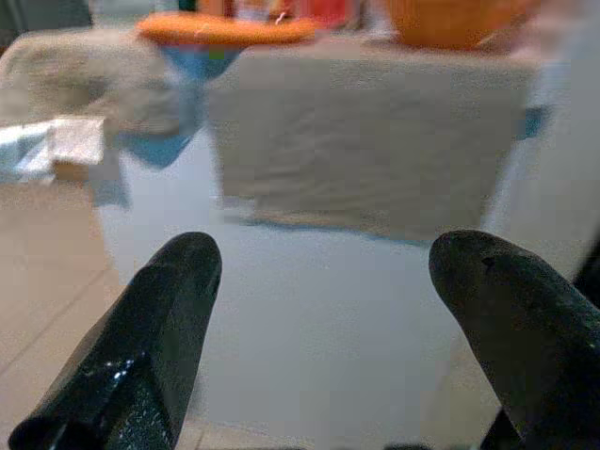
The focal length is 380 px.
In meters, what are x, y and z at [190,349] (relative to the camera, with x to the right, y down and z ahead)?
(-0.023, 0.026, 0.078)

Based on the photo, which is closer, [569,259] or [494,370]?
[494,370]

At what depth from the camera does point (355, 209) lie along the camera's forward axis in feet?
1.527

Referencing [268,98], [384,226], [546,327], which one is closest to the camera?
[546,327]

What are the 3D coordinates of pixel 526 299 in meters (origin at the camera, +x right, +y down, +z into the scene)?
(0.042, 0.014, 0.070)

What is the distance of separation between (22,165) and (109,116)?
0.125m

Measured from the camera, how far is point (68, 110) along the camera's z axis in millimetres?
456

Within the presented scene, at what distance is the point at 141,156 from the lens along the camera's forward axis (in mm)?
500

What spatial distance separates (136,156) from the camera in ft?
1.645

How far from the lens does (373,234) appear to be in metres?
0.482

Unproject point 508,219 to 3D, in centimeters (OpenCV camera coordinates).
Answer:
(23.4, -0.6, 42.6)

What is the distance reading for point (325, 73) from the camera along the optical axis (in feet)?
1.249

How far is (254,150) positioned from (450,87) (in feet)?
0.726

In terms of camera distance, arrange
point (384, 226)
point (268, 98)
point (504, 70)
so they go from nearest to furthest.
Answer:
point (504, 70) → point (268, 98) → point (384, 226)

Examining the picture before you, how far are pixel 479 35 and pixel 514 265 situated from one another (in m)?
0.405

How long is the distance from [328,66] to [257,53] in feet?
0.242

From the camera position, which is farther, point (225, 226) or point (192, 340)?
point (225, 226)

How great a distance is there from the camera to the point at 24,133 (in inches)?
17.37

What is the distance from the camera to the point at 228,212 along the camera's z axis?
518mm

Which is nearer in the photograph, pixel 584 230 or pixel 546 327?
pixel 546 327

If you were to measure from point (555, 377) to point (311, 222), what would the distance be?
1.416ft

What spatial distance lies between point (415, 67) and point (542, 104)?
0.123 metres

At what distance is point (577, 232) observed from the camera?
1.358 feet
